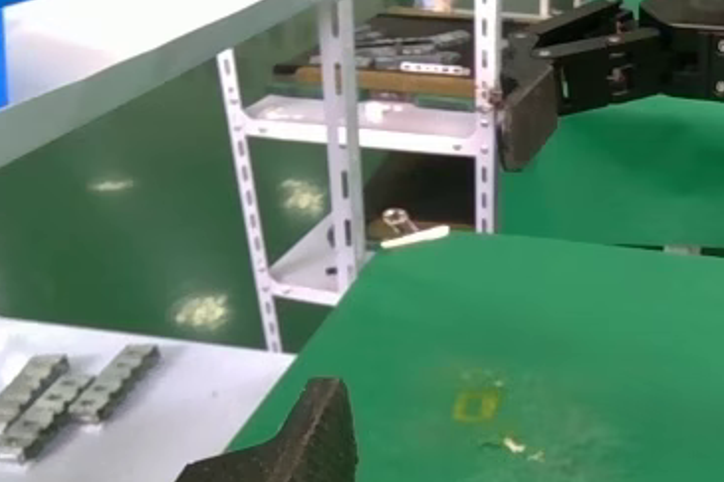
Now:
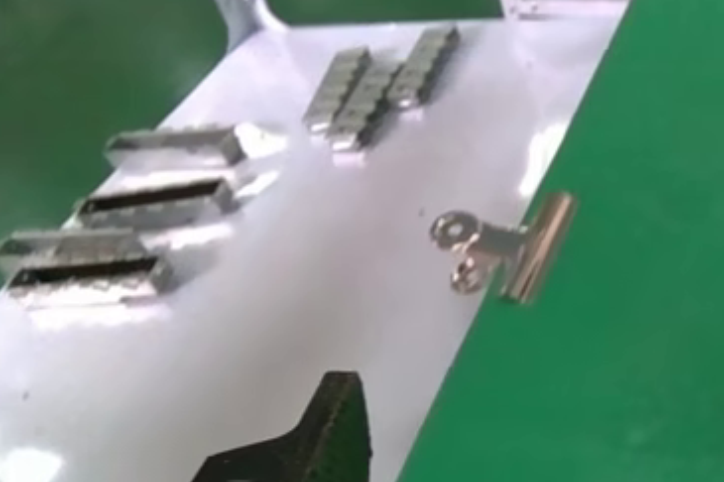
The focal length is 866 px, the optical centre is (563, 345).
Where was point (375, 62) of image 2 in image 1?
[69, 371]
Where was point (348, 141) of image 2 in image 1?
[13, 453]
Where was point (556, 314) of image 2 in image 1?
out of view
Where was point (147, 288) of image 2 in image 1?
out of view
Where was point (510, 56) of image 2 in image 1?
[199, 382]
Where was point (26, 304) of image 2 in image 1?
out of view
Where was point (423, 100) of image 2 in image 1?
[104, 417]
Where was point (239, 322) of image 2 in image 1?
out of view
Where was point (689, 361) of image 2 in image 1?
out of view
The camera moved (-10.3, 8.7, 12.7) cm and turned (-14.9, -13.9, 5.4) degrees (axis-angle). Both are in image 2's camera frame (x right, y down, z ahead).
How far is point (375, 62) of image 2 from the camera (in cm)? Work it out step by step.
Same point in image 1: (69, 371)
Lens distortion: small
With the camera's turn undone = (69, 371) rotated by (14.9, 13.9, -5.4) degrees = (306, 184)
Parallax in y = 184 - 62 = 122 px
Pixels from centre = 184 - 345 = -161 px
Depth = (focal length · move down - pixels from centre · move ahead) / parallax = (866 · 8.7 - (-161) · 12.7) / 122 = (7534.2 - (-2044.7)) / 122 = 9578.9 / 122 = 78.5 cm
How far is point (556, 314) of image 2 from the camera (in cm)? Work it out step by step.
Same point in image 1: out of view, so can't triangulate
Depth ≈ 37.2 cm
